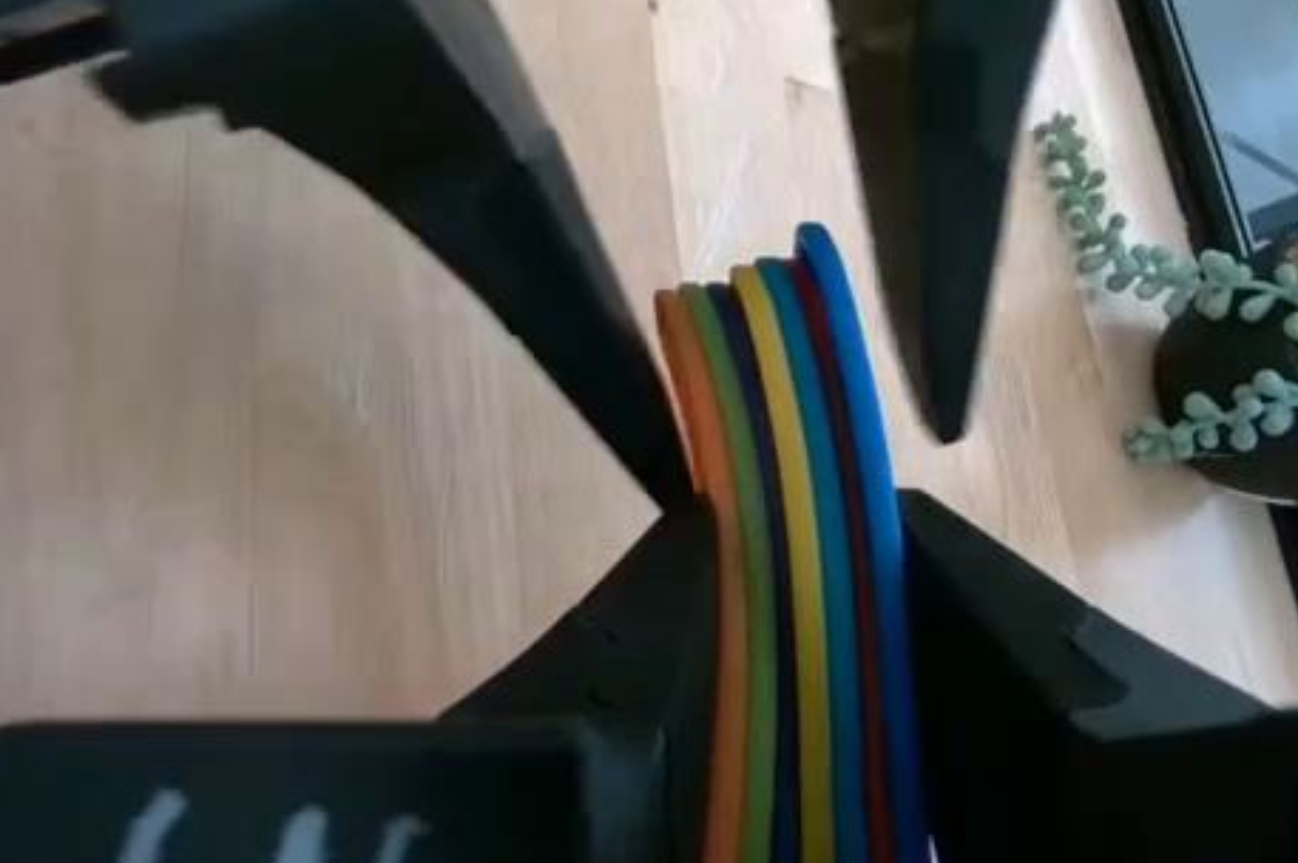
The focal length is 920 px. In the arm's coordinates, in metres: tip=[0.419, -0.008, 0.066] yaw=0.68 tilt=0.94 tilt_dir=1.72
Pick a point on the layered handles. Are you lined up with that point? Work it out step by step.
Layered handles: at (734, 540)
Spot straight below the gripper: (785, 529)
Gap right in the picture ≈ -0.013 m
Gap up in the picture ≈ -0.005 m
Picture right, in the arm's axes = (cos(yaw), sin(yaw)) = (cos(0.68), sin(0.68)) = (0.778, 0.629)
Picture up, in the arm's axes = (-sin(yaw), cos(yaw)) = (-0.629, 0.778)
Move = gap right × picture right + gap up × picture up = -0.013 × (0.778, 0.629) + (-0.005) × (-0.629, 0.778) = (-0.007, -0.012) m
Goal = tip + move = (0.419, -0.008) + (-0.007, -0.012) = (0.412, -0.020) m
Length of the move = √((-0.007)² + (-0.012)²) = 0.014 m
Lined up (within 0.02 m)? 0.014 < 0.02, so yes
